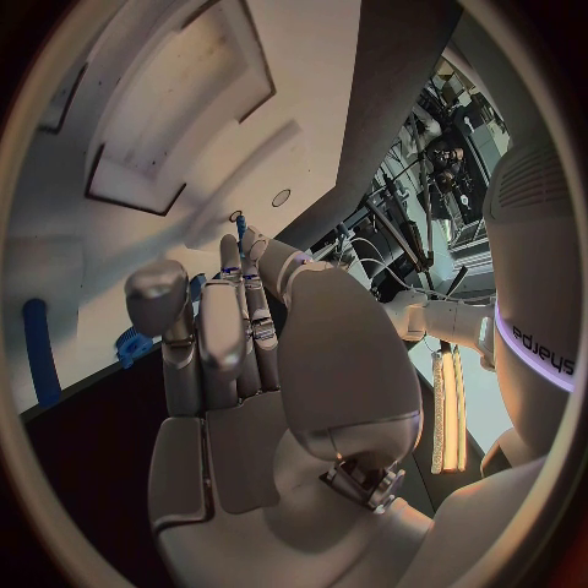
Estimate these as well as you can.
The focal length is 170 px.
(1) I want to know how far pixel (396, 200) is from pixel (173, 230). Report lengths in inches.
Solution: approximately 30.4 in
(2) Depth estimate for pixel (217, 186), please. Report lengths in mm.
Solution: approximately 94 mm
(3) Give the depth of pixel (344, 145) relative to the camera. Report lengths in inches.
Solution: approximately 6.0 in
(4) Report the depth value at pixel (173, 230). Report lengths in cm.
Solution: approximately 9.8 cm
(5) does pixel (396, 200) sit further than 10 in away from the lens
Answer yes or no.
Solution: yes
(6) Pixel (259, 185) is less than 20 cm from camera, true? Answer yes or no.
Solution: yes
